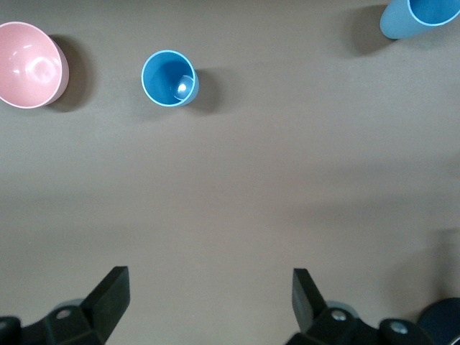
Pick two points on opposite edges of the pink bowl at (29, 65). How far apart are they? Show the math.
Actual size: about 13.2 cm
Edge pixels: (34, 26), (34, 108)
Size in pixels = 108 - 26 = 82 px
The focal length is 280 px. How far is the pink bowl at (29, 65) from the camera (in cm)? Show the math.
Distance from the camera = focal length * actual size / size in pixels = 280 * 13.2 / 82 = 45.1 cm
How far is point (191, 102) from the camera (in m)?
0.506
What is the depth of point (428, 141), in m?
0.503
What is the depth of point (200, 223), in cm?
55.2
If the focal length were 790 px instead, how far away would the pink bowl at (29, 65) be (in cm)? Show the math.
Distance from the camera = focal length * actual size / size in pixels = 790 * 13.2 / 82 = 127.2 cm
